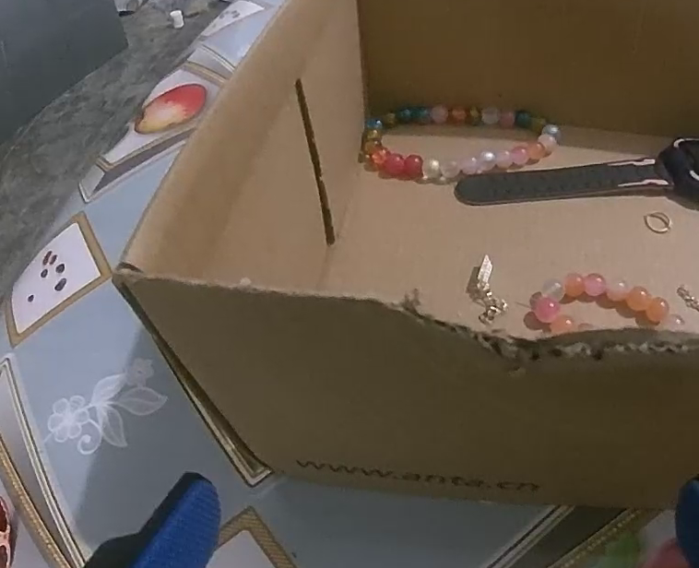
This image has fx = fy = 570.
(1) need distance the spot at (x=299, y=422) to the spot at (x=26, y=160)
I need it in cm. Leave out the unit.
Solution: 143.9
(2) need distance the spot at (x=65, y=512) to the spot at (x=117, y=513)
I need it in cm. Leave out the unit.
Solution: 2.6
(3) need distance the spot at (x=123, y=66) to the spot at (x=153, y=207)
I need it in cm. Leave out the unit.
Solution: 162.9
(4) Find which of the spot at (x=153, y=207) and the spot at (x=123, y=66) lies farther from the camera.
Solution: spot at (x=123, y=66)
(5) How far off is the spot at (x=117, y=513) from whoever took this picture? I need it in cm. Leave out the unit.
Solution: 19.4
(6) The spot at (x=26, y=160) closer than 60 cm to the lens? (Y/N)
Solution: N
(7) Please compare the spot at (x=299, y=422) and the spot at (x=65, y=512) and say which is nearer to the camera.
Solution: spot at (x=299, y=422)
